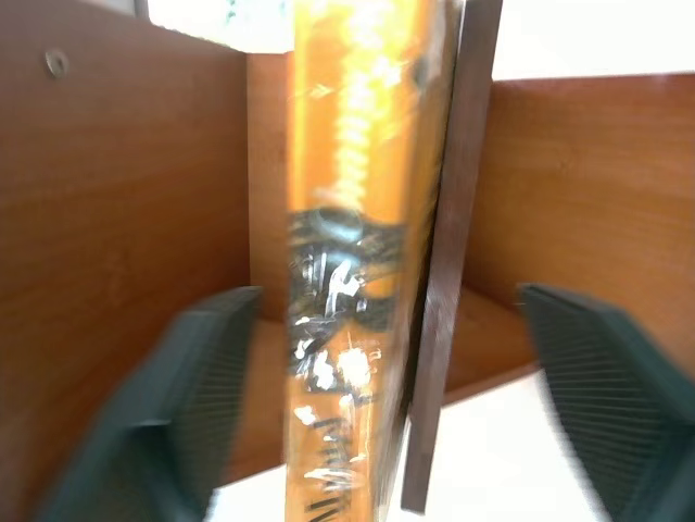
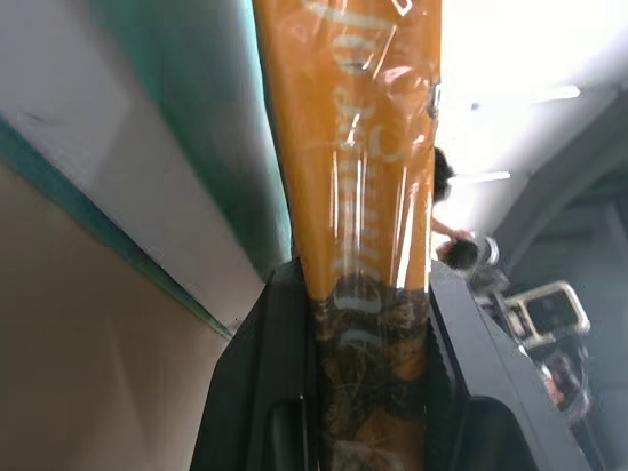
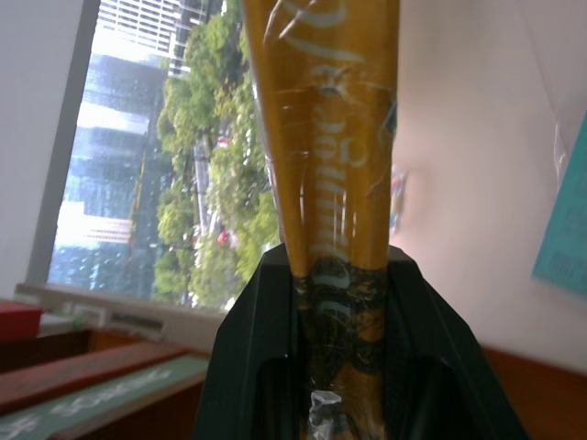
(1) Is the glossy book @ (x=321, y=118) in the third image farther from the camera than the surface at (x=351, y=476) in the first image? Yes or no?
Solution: No.
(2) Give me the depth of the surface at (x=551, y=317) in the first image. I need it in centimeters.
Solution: 9 cm.
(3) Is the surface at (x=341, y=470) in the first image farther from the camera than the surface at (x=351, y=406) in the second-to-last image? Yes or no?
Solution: Yes.
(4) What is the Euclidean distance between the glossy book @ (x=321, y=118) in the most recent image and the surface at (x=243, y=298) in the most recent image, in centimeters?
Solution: 4 cm.
